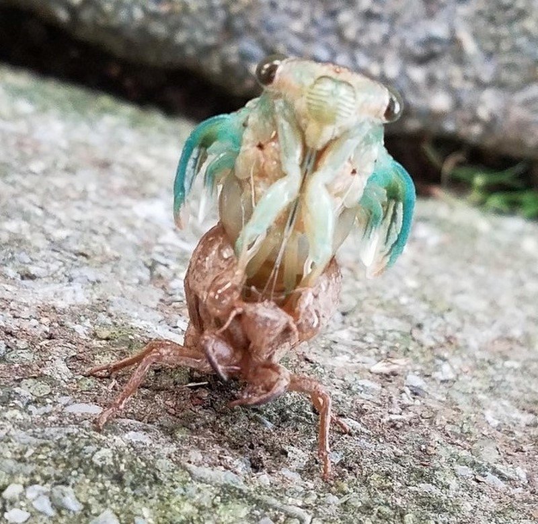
Determine whether the brown exoskeleton shell seen at <240, 333> is narrower than 35 mm.

Yes

Give me the range from the camera to the brown exoskeleton shell seen at <240, 333>. No need to be exact. Tell me briefly.

About 105 mm.

In three-dimensional space, how far apart are the small pebble seen at <84, 408> and the brown exoskeleton shell seen at <240, 333>? No need to be exact. Tell me briefly.

It comes to 16 mm.

what is distance of the small pebble seen at <84, 408> to the camera
No need to be exact. Tell me briefly.

106 mm from the camera.

